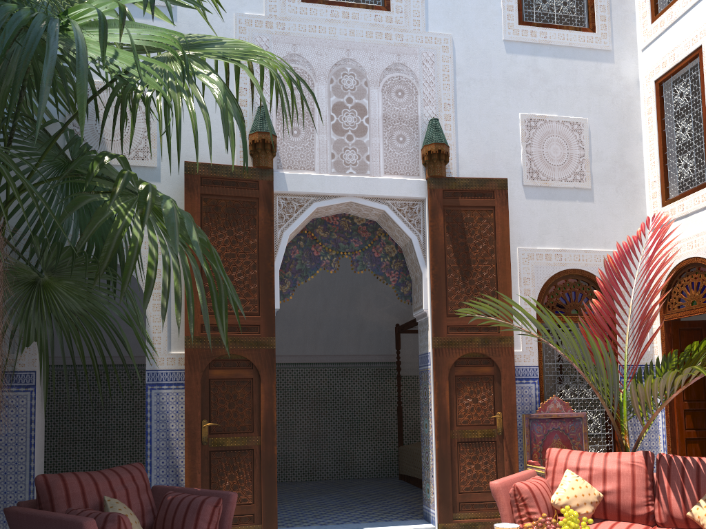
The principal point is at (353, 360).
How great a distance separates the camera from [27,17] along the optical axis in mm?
1869

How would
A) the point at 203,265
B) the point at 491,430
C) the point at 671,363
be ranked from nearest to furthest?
the point at 203,265 → the point at 671,363 → the point at 491,430

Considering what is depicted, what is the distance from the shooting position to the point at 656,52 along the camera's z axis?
453cm

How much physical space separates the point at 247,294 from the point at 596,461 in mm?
2316

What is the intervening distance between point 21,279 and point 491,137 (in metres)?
3.29

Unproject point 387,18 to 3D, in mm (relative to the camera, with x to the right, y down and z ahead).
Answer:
(245, -2456, 4339)

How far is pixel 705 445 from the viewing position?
4.40m

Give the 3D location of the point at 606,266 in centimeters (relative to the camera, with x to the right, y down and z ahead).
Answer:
(157, -57, 373)

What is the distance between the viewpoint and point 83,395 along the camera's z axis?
6367mm

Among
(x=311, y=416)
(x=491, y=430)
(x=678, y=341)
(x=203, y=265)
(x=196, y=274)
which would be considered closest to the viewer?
(x=203, y=265)

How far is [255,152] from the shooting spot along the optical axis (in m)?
4.01

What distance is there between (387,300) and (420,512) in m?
3.01

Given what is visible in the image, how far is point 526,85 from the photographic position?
452 centimetres

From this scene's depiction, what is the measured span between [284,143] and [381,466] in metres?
3.96

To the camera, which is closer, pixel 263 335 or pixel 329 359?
pixel 263 335

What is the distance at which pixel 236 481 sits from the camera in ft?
12.6

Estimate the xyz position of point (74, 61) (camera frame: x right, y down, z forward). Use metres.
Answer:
(-1.39, -1.49, 3.02)

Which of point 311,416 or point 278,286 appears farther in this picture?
point 311,416

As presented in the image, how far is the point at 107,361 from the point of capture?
644 centimetres

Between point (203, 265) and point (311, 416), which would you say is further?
point (311, 416)

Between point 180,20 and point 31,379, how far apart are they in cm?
256

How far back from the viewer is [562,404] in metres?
4.29

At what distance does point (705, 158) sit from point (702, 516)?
2.57 metres
